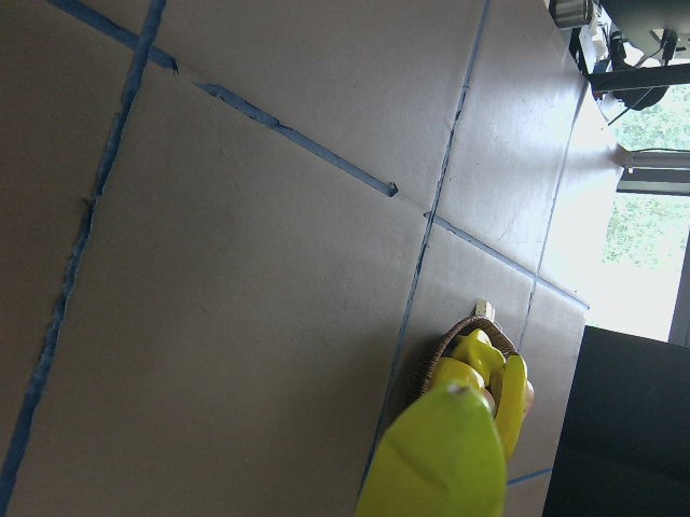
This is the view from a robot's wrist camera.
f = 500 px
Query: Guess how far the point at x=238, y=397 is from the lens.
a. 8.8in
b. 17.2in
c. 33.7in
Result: b
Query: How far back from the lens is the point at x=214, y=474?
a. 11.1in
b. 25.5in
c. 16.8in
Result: c
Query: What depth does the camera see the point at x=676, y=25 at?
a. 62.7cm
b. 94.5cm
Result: b
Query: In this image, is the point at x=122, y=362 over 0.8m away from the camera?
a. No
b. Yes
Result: a
